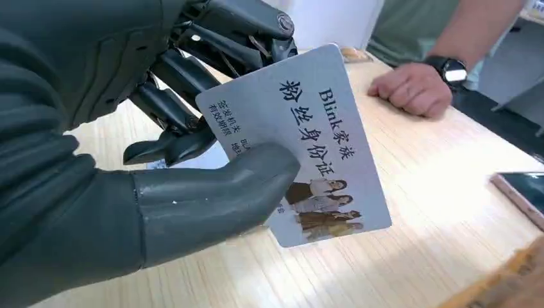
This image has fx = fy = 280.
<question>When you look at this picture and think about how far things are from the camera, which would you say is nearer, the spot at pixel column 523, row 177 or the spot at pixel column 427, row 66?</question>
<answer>The spot at pixel column 523, row 177</answer>
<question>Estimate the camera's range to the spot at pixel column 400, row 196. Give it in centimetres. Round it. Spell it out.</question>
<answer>Twenty-seven centimetres</answer>
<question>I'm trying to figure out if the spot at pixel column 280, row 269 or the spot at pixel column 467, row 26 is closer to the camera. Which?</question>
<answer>The spot at pixel column 280, row 269</answer>
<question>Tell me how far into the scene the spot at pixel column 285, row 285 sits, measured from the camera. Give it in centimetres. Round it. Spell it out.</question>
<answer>Eighteen centimetres</answer>
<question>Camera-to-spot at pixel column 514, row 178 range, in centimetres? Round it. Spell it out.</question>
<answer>Thirty-two centimetres</answer>
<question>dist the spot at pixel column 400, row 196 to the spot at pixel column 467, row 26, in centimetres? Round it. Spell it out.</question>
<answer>Thirty-six centimetres</answer>
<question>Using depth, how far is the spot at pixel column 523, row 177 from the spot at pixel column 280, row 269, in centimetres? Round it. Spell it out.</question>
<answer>Thirty-three centimetres</answer>
